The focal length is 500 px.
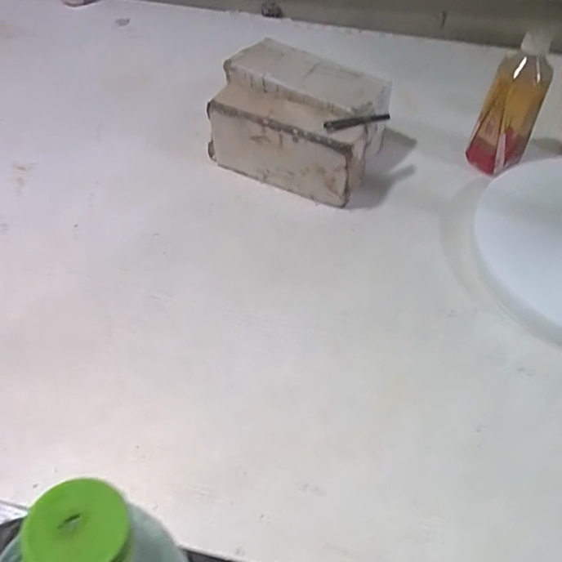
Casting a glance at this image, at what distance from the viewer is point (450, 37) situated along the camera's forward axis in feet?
3.300

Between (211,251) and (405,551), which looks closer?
(405,551)

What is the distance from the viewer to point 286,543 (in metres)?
0.422

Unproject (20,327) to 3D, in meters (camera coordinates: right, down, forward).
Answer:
(-0.299, 0.053, 0.578)

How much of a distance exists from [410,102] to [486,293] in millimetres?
396

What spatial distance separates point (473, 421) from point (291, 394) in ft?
0.588

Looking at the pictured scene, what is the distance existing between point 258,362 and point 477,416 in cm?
22.4

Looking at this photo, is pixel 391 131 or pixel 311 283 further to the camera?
pixel 391 131

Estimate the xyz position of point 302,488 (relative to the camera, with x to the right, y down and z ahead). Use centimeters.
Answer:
(1.9, 18.7, 45.5)

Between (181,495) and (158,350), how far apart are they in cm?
15.1

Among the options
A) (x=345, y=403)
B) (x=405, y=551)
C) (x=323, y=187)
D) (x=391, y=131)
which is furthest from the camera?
(x=391, y=131)

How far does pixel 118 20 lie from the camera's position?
1.186m

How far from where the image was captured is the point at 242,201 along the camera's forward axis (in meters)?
0.708

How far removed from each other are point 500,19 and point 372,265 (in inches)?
26.08

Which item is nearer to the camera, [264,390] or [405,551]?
[405,551]

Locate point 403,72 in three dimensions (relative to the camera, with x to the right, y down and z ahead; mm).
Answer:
(215, -368, 890)

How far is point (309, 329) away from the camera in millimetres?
564

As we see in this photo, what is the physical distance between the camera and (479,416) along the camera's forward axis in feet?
1.623

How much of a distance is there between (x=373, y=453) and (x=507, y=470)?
120 millimetres

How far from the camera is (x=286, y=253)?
64.4cm

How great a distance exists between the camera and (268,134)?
0.664 metres

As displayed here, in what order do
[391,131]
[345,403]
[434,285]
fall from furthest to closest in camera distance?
[391,131]
[434,285]
[345,403]

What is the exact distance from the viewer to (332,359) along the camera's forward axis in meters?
0.540
